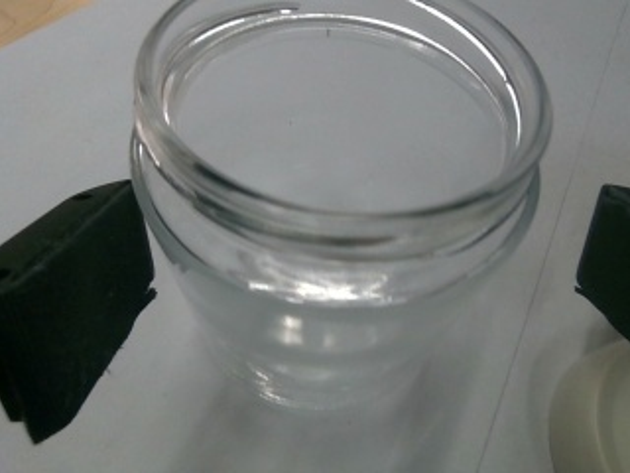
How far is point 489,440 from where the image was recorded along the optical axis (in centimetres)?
13.9

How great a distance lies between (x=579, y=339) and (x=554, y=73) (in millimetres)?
180

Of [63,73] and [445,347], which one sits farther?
[63,73]

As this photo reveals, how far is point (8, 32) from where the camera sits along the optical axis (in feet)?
0.911

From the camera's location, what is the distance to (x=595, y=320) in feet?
0.543

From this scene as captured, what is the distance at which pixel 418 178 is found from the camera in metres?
0.204

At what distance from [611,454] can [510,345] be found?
0.046 metres

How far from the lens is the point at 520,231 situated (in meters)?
0.185

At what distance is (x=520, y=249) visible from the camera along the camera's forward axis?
0.183m

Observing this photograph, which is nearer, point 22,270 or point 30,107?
point 22,270

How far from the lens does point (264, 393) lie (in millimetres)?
146

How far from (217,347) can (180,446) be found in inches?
1.29

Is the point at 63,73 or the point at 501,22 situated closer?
the point at 63,73

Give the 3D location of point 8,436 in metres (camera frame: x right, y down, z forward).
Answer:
(-0.094, 0.062, 0.136)

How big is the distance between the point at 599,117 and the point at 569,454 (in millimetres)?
195

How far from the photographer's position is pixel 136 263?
0.266ft

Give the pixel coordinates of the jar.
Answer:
[335,227]

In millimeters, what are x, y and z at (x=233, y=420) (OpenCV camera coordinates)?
(-26, 60, 140)
